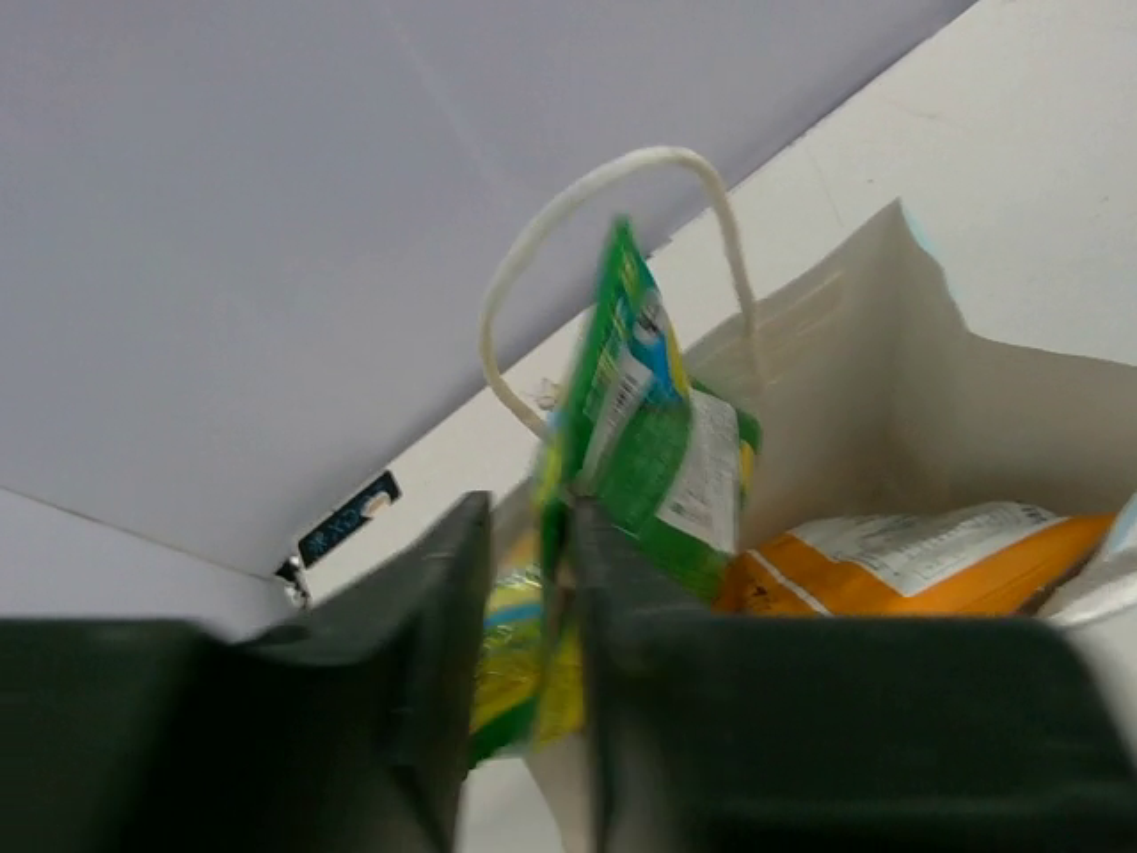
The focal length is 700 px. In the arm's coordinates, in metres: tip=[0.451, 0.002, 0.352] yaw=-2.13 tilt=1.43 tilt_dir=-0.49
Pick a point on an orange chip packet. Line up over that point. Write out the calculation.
Orange chip packet: at (926, 560)
Going straight down, the gripper lands at: (776, 724)
Offset right in the image ≈ 0.084 m
Offset up in the image ≈ 0.021 m
Image right, in the arm's axes = (cos(yaw), sin(yaw)) = (cos(-2.13), sin(-2.13)) = (-0.531, -0.848)
Image up, in the arm's axes = (-sin(yaw), cos(yaw)) = (0.848, -0.531)
Move = offset right × image right + offset up × image up = 0.084 × (-0.531, -0.848) + 0.021 × (0.848, -0.531) = (-0.027, -0.082) m
Goal = tip + move = (0.451, 0.002) + (-0.027, -0.082) = (0.424, -0.080) m
Length of the move = √((-0.027)² + (-0.082)²) = 0.086 m
Lined up before moving (within 0.02 m)? 0.086 ≥ 0.02, so no
